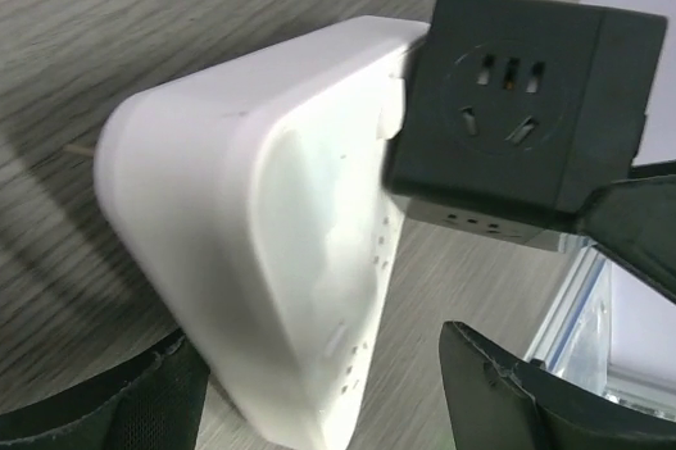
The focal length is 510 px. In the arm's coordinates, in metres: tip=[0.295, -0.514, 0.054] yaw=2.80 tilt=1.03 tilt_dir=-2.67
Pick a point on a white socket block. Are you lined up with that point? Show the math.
White socket block: pixel (239, 171)
Spot straight below the gripper: (250, 303)
Error right in the image ~ -0.056 m
Error up in the image ~ 0.047 m
Image right, in the arm's axes = (cos(yaw), sin(yaw)) = (cos(2.80), sin(2.80)) = (-0.942, 0.335)
Image up, in the arm's axes = (-sin(yaw), cos(yaw)) = (-0.335, -0.942)
Move = error right * image right + error up * image up = -0.056 * (-0.942, 0.335) + 0.047 * (-0.335, -0.942) = (0.037, -0.063) m
Goal = tip + move = (0.295, -0.514) + (0.037, -0.063) = (0.332, -0.577) m
Distance to move = sqrt(0.037**2 + (-0.063)**2) = 0.073 m
Lined up (within 0.02 m)? 0.073 >= 0.02, so no
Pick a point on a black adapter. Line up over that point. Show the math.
Black adapter: pixel (529, 89)
Spot straight below the gripper: (250, 303)
Error right in the image ~ 0.023 m
Error up in the image ~ 0.066 m
Image right, in the arm's axes = (cos(yaw), sin(yaw)) = (cos(2.80), sin(2.80)) = (-0.942, 0.335)
Image up, in the arm's axes = (-sin(yaw), cos(yaw)) = (-0.335, -0.942)
Move = error right * image right + error up * image up = 0.023 * (-0.942, 0.335) + 0.066 * (-0.335, -0.942) = (-0.044, -0.054) m
Goal = tip + move = (0.295, -0.514) + (-0.044, -0.054) = (0.251, -0.568) m
Distance to move = sqrt((-0.044)**2 + (-0.054)**2) = 0.070 m
Lined up before the move (within 0.02 m)? 0.070 >= 0.02, so no
